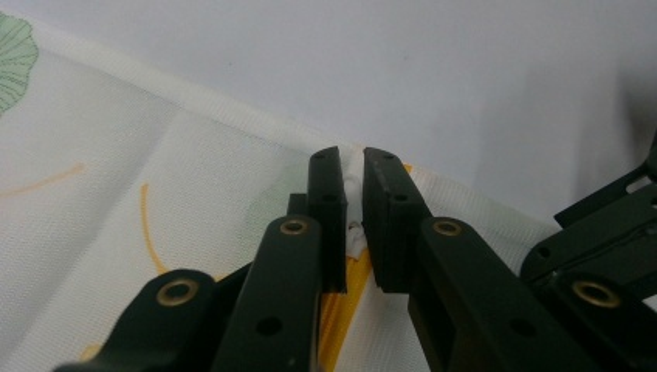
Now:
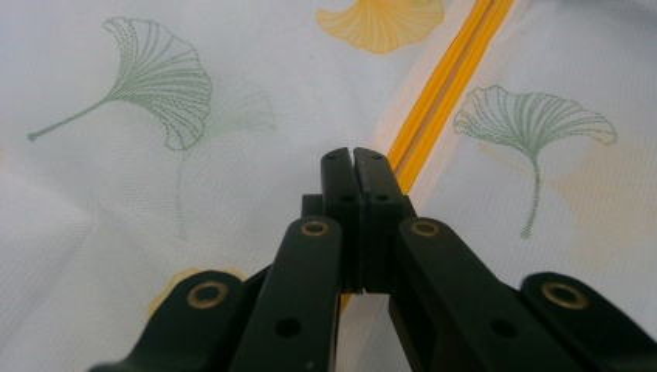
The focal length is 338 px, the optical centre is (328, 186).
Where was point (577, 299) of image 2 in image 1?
on the gripper
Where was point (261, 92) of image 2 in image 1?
out of view
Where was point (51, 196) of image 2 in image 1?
out of view
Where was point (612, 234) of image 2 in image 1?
out of view
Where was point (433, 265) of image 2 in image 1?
on the gripper
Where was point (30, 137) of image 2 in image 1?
out of view
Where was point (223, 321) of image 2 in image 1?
on the gripper
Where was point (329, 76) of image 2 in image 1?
out of view
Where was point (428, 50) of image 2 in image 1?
out of view
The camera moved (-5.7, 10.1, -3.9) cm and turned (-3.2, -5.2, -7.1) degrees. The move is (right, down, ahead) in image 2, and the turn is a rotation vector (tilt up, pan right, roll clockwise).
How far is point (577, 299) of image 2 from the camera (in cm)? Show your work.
Same point in image 1: it moves with the camera, so can't triangulate
Estimated depth ≈ 5.6 cm
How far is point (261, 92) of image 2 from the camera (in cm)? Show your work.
Same point in image 1: out of view, so can't triangulate
Estimated depth ≈ 12.4 cm
